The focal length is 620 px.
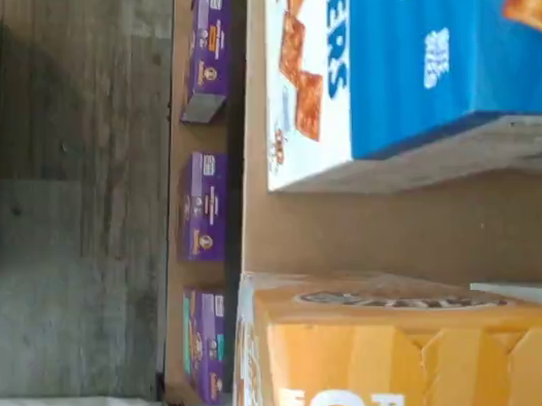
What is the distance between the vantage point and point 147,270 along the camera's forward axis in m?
1.03

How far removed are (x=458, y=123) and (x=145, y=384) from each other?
3.127 ft

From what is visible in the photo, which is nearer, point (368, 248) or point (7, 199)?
point (368, 248)

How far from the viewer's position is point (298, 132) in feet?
0.92

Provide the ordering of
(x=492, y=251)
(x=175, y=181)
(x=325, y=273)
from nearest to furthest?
1. (x=325, y=273)
2. (x=492, y=251)
3. (x=175, y=181)

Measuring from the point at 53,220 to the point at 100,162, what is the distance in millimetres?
119

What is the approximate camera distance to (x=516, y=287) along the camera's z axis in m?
0.33

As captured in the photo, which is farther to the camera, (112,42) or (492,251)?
(112,42)

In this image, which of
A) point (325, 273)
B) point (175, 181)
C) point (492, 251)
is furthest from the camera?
point (175, 181)

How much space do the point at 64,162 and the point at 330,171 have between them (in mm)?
848

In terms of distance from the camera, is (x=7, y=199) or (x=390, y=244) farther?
(x=7, y=199)

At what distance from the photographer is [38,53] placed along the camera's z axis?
3.353 feet

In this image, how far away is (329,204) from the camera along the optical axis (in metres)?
0.35

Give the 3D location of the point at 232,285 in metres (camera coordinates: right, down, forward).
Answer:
(-0.023, 0.050, 0.374)

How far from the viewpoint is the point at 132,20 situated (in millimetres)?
1062

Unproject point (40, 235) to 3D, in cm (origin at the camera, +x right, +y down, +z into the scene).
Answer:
(-36.8, 5.3, 99.9)

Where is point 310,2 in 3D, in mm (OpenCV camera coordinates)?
(16, -84, 263)

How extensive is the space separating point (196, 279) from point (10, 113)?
398mm

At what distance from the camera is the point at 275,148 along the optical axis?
0.33 meters

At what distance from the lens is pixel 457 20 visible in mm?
150

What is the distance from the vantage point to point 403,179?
281 millimetres

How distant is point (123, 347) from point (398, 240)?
0.76 metres

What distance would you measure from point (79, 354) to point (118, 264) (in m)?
0.15
